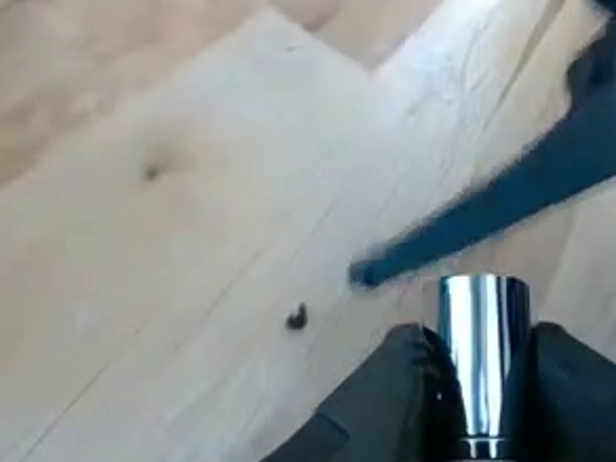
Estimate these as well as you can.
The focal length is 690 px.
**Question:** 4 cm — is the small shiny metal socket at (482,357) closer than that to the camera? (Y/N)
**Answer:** N

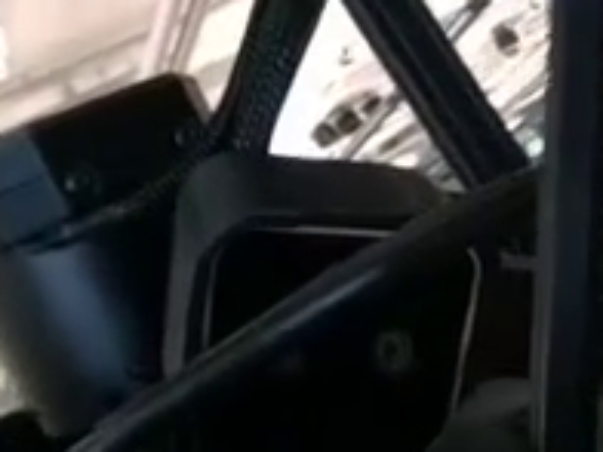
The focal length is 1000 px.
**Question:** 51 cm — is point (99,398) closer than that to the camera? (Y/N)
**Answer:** Y

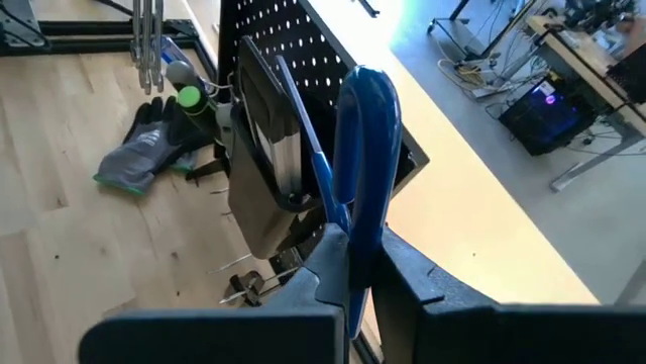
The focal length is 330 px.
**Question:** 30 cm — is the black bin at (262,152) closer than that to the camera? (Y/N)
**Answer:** Y

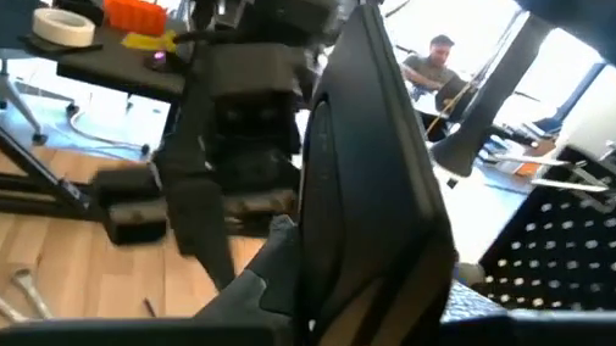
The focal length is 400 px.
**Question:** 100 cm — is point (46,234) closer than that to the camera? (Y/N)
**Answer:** Y

